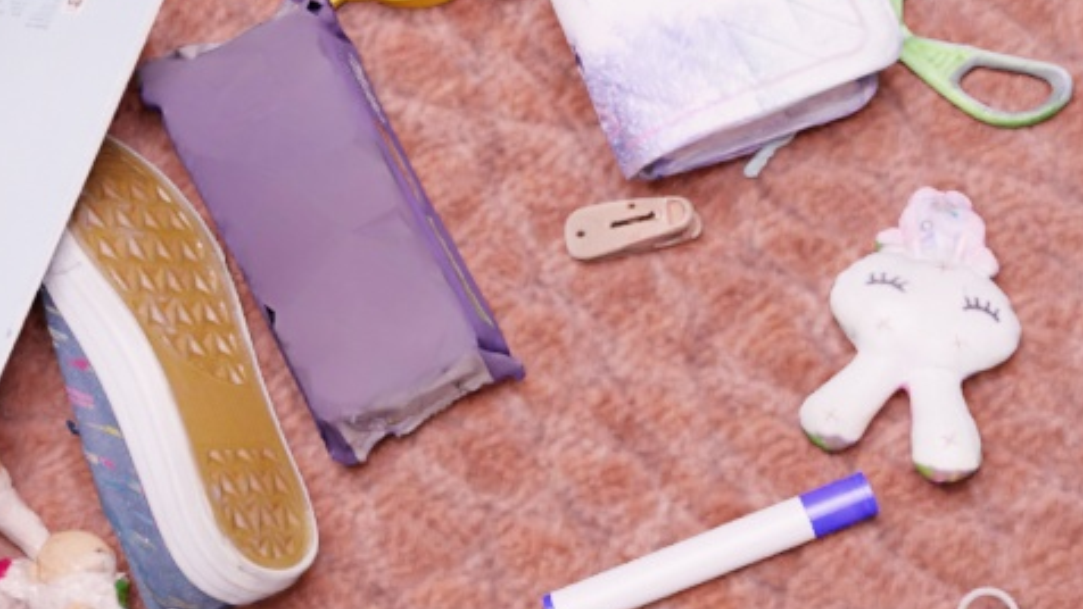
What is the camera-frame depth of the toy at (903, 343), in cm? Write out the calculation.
Edges: (928, 187), (847, 448)
True size across the view ≈ 11.3 cm
Size in the image = √((928 − 847)² + (448 − 187)²) = 273 px
Focal length ≈ 2090 px
Distance = focal length × true size ÷ size in the image = 2090 × 11.3 ÷ 273 = 86.5 cm
